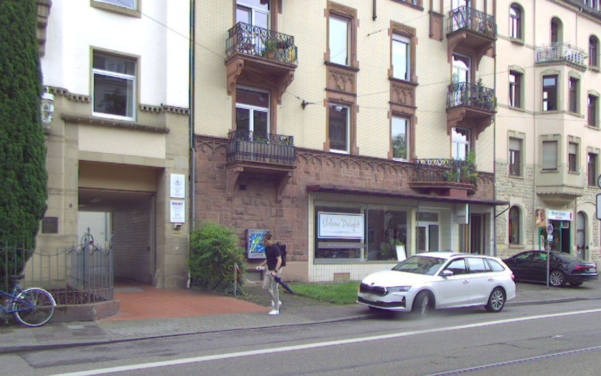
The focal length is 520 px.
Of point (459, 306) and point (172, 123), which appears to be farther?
point (172, 123)

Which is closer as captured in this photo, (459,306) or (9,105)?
(9,105)

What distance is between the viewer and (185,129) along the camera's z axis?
18.1 metres

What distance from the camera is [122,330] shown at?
29.6 ft

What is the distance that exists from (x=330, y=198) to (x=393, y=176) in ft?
10.5

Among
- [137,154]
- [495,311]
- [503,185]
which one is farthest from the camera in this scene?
[503,185]

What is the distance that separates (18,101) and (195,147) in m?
8.12

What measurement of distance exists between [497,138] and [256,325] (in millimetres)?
21555

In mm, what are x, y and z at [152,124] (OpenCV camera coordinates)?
(-4782, -1943, 16994)

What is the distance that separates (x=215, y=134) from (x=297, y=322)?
9.92 metres

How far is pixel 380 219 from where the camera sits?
29.2 meters

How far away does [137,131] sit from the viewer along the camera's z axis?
16.9 m

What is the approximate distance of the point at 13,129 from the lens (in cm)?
1022

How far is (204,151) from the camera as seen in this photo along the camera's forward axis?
18419mm

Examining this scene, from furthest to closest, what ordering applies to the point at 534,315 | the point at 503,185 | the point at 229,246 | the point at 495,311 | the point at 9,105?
the point at 503,185, the point at 229,246, the point at 495,311, the point at 534,315, the point at 9,105

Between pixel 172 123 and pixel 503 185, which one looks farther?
pixel 503 185

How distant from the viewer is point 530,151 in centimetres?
2910

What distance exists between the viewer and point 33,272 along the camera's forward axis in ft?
48.2

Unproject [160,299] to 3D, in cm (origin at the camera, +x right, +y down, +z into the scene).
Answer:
(-351, 266, 1275)

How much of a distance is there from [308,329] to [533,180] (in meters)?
23.4

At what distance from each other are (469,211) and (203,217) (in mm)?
15576

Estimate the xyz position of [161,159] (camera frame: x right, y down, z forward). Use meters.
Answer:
(-4.58, -0.87, 17.25)

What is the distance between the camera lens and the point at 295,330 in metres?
9.19
